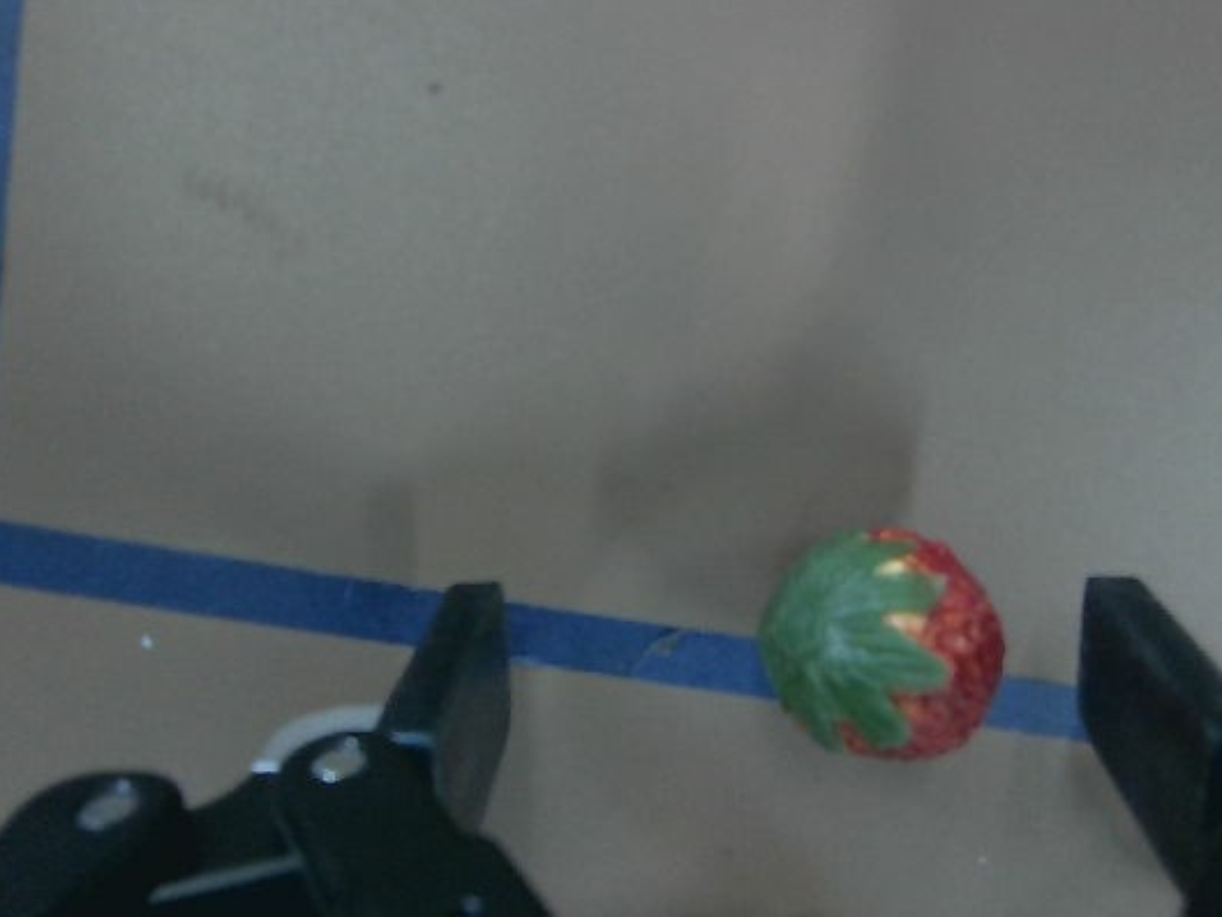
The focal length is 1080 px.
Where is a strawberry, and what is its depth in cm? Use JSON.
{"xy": [883, 638], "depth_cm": 13.7}
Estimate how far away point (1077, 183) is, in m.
0.150
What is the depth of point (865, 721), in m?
0.138
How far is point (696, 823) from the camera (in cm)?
17.4
